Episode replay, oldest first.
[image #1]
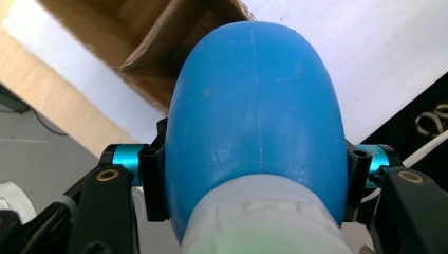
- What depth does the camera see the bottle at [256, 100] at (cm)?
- Approximately 7 cm
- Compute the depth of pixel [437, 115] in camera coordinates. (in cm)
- Approximately 44 cm
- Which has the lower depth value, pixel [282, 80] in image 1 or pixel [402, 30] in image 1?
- Pixel [282, 80] in image 1
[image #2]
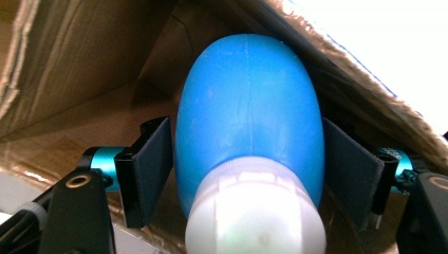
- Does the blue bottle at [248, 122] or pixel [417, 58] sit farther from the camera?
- Pixel [417, 58]
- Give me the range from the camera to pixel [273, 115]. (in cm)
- Approximately 7 cm
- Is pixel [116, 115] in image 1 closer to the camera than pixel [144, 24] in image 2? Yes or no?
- No
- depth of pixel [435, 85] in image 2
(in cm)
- Approximately 23 cm
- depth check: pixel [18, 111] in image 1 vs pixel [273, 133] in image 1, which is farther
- Pixel [18, 111] in image 1
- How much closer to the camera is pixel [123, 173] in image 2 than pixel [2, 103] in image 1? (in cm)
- 98 cm
